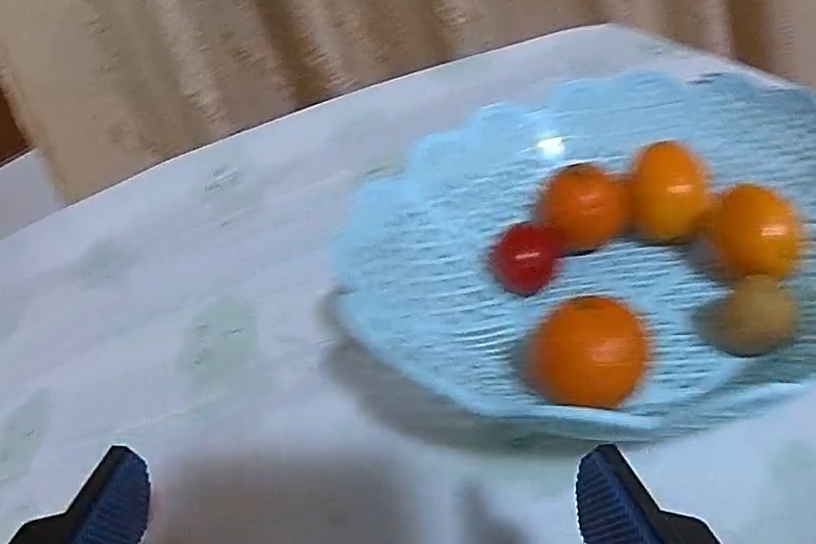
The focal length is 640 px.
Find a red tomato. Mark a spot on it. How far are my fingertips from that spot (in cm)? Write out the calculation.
Where the fingertips would meet: pixel (362, 463), depth ~ 12.9 cm
Red tomato: pixel (525, 258), depth ~ 24.8 cm
Forward = object depth - fingertip depth = 24.8 - 12.9 = 11.9 cm
Right of the fingertips ~ 6.6 cm
Down from the fingertips ~ -4.8 cm
Total distance = sqrt(forward**2 + right**2 + down**2) = sqrt(11.9**2 + 6.6**2 + (-4.8)**2) = 14.4 cm
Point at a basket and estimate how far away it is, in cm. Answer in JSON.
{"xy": [438, 292], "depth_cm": 24.9}
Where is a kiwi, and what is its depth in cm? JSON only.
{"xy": [749, 313], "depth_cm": 18.0}
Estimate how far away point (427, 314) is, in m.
0.235
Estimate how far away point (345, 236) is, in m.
0.233
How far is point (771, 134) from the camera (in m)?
0.229
